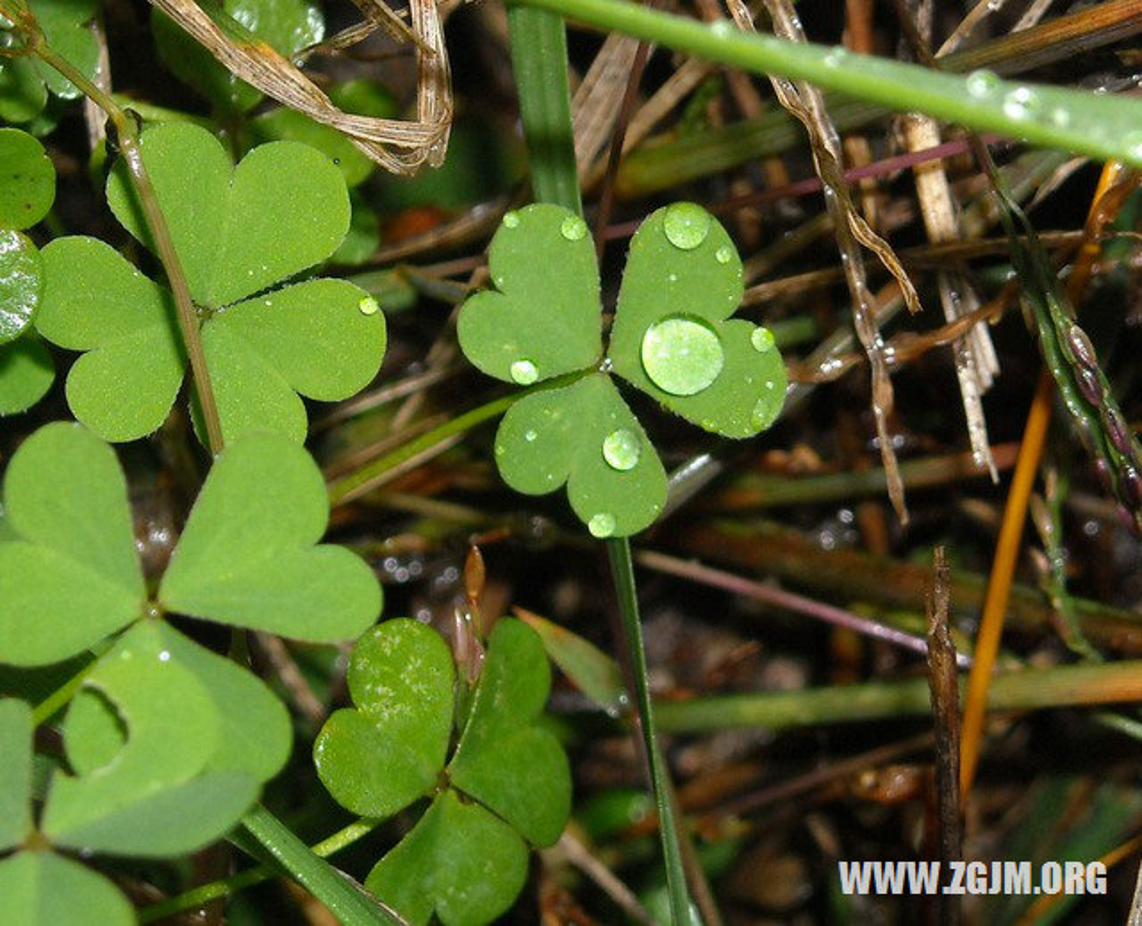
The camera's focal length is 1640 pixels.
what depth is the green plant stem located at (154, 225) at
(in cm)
7.6 centimeters.

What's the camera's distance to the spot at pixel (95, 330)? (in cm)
7.8 centimeters.

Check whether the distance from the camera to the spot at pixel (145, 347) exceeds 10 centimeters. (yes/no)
No.

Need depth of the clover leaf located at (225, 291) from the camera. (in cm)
8.0 centimeters.

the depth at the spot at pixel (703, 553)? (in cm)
10.5 centimeters.

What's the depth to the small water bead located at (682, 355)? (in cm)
8.0 centimeters.

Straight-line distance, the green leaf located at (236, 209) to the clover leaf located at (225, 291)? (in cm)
0.4 centimeters.

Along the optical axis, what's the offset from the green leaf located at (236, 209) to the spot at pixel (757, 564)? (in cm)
2.5 centimeters.

